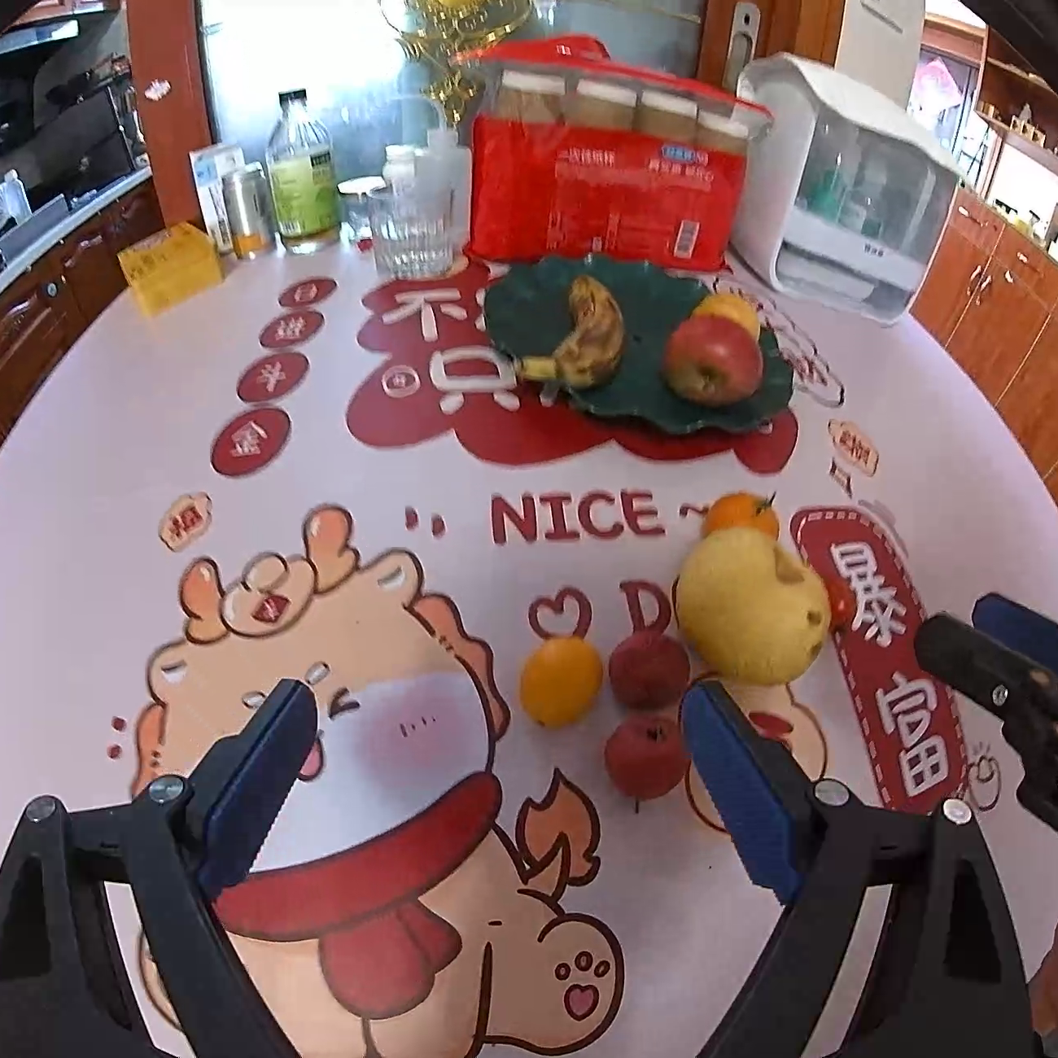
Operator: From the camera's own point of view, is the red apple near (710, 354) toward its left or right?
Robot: right
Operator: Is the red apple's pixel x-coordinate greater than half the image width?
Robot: yes
